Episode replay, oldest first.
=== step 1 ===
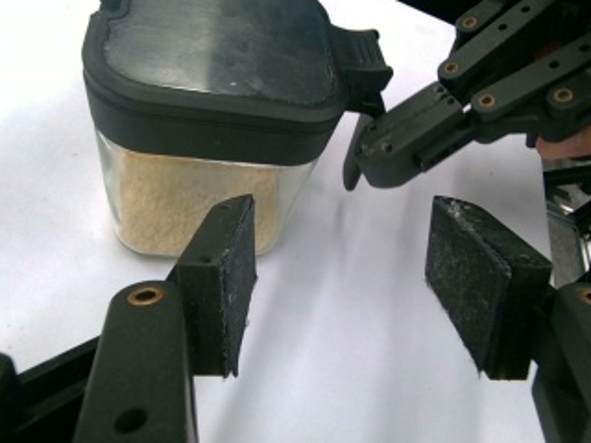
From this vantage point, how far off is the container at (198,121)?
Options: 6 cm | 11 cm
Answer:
11 cm
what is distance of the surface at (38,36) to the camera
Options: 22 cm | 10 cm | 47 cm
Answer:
22 cm
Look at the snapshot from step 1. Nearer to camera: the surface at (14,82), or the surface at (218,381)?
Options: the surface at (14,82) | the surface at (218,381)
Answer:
the surface at (218,381)
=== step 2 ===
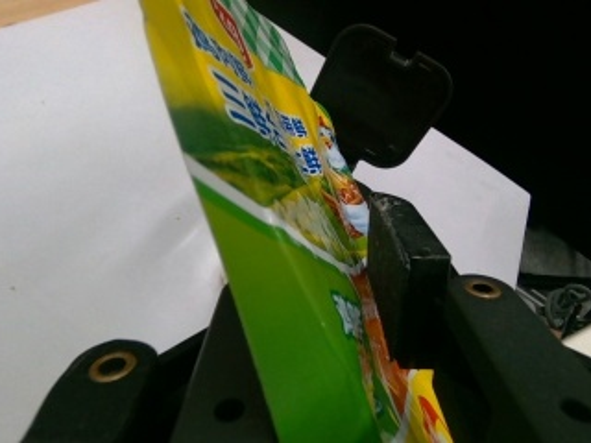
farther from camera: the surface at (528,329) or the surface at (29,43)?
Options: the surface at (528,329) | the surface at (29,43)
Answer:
the surface at (29,43)
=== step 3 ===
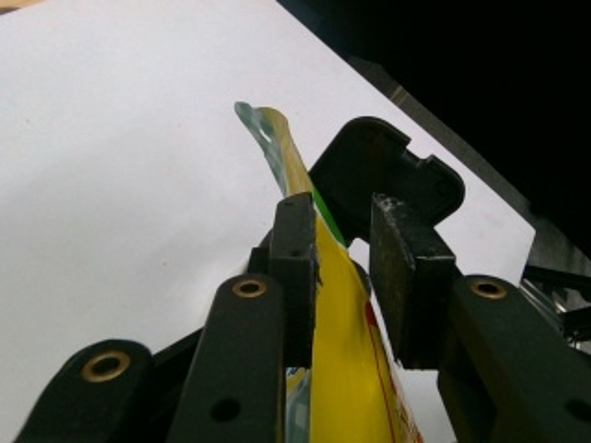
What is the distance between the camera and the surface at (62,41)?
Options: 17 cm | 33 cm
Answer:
33 cm
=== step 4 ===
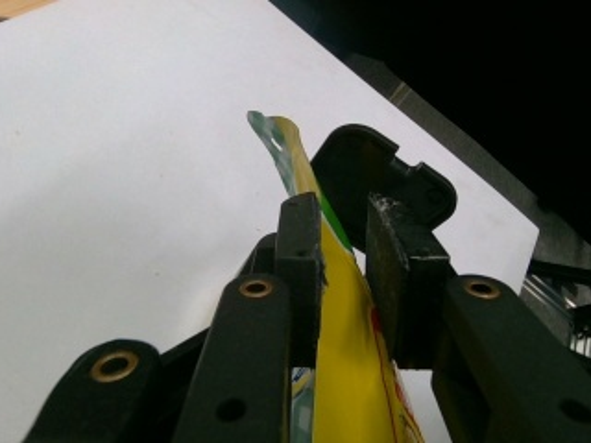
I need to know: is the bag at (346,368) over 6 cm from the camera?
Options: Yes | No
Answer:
Yes
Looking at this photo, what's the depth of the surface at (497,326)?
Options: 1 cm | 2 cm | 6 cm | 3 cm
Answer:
6 cm
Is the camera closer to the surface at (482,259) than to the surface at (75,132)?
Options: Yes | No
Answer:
No
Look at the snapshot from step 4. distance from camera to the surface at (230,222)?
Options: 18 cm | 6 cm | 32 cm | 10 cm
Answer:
32 cm
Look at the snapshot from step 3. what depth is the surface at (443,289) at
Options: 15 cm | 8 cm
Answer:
8 cm
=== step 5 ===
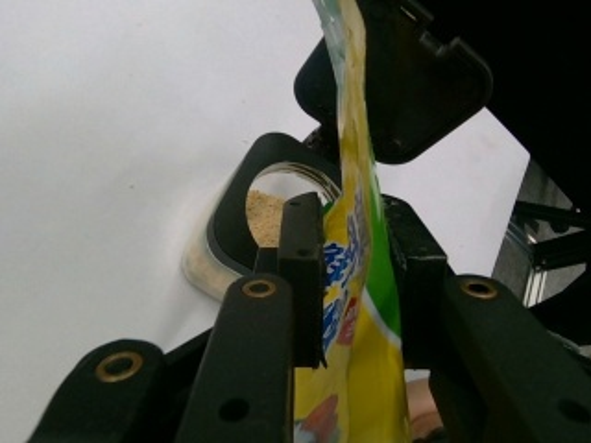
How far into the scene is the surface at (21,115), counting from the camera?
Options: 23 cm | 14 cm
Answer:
23 cm
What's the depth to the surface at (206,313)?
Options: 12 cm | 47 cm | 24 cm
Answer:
24 cm
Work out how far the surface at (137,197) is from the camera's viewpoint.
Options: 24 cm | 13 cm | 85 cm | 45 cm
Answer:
24 cm
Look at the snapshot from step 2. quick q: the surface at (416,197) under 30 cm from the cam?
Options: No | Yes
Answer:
No
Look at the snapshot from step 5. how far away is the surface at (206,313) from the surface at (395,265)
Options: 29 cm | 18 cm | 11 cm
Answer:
18 cm
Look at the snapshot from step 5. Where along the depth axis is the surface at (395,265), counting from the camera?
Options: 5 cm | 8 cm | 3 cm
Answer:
8 cm
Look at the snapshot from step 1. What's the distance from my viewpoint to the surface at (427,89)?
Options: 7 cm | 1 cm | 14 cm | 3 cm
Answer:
14 cm
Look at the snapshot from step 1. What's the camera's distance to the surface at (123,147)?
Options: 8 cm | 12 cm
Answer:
12 cm
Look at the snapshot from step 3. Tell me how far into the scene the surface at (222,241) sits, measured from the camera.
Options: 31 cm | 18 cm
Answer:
31 cm
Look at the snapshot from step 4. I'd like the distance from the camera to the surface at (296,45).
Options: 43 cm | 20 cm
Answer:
43 cm
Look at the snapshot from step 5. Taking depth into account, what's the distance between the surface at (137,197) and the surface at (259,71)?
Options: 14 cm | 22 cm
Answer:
14 cm
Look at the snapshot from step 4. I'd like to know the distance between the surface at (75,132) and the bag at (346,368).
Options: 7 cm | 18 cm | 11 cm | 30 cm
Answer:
30 cm
